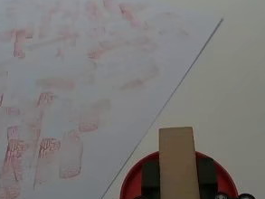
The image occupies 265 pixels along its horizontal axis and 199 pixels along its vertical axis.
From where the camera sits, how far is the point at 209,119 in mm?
246

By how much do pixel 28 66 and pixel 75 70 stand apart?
3.6 cm

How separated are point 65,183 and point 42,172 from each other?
1.6 cm

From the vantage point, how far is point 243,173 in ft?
0.70

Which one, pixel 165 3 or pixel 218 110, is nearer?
pixel 218 110

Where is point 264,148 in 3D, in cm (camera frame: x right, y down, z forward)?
(8.6, 3.2, 22.8)

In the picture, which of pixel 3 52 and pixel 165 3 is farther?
pixel 165 3

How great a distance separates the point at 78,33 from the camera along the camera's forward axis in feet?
1.03

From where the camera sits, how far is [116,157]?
0.738 feet

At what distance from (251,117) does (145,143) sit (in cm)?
7.7

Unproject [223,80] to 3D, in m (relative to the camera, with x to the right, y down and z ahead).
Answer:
(0.071, -0.015, 0.273)

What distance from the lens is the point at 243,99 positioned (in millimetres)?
258

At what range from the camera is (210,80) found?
273 millimetres

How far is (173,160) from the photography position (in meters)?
0.17

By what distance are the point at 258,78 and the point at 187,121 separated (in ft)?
0.24

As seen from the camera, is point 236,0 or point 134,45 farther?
point 236,0

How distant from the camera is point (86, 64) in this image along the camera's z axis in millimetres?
286
